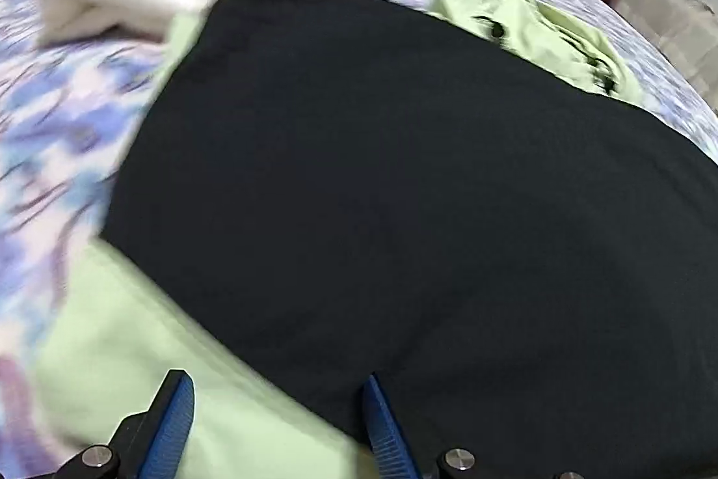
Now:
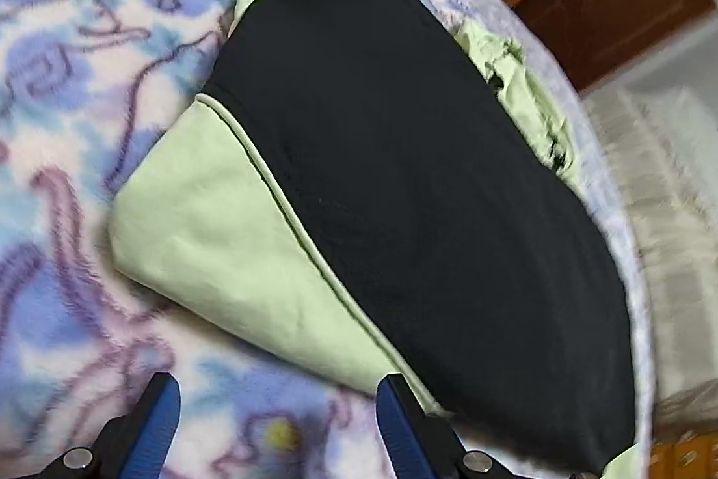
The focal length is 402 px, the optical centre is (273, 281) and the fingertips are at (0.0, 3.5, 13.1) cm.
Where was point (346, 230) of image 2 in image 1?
[285, 328]
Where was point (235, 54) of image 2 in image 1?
[130, 176]
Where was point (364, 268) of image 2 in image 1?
[317, 365]
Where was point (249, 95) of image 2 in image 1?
[144, 219]
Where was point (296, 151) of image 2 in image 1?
[204, 265]
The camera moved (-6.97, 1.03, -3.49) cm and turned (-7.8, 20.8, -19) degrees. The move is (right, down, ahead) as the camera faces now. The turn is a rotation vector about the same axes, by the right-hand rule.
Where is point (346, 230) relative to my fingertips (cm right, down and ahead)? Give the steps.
Match in image 1: (285, 328)
Lens distortion: small
With the camera's turn undone = (285, 328) rotated by (7.8, -20.8, 19) degrees = (129, 251)
Parallax in x = 129 - 346 = -217 px
Pixels from centre = 129 - 273 = -144 px
Depth = (focal length * move right - pixels from centre * move ahead) / parallax = (402 * (-6.97) - (-144) * (-3.49)) / (-217) = (-2801.94 - 502.56) / (-217) = -3304.5 / (-217) = 15.2 cm
Right of the camera = (x - centre x) * depth / focal length = (346 - 273) * 15.2 / 402 = 2.8 cm
Down from the camera = (y - centre y) * depth / focal length = (230 - 281) * 15.2 / 402 = -1.9 cm
Offset = (right, down, depth) - fingertips = (2.8, -1.9, 15.2) - (0.0, 3.5, 13.1) = (2.8, -5.4, 2.1) cm
If I closed now, would that point be between the fingertips? no
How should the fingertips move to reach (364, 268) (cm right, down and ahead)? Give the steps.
Match in image 1: (317, 365)
Lens distortion: small
With the camera's turn undone = (317, 365) rotated by (7.8, -20.8, 19) degrees = (150, 297)
Parallax in x = 150 - 364 = -214 px
Pixels from centre = 150 - 273 = -123 px
Depth = (focal length * move right - pixels from centre * move ahead) / parallax = (402 * (-6.97) - (-123) * (-3.49)) / (-214) = (-2801.94 - 429.27) / (-214) = -3231.21 / (-214) = 15.1 cm
Right of the camera = (x - centre x) * depth / focal length = (364 - 273) * 15.1 / 402 = 3.4 cm
Down from the camera = (y - centre y) * depth / focal length = (268 - 281) * 15.1 / 402 = -0.5 cm
Offset = (right, down, depth) - fingertips = (3.4, -0.5, 15.1) - (0.0, 3.5, 13.1) = (3.4, -4.0, 2.0) cm
If I closed now, would that point be between the fingertips? no
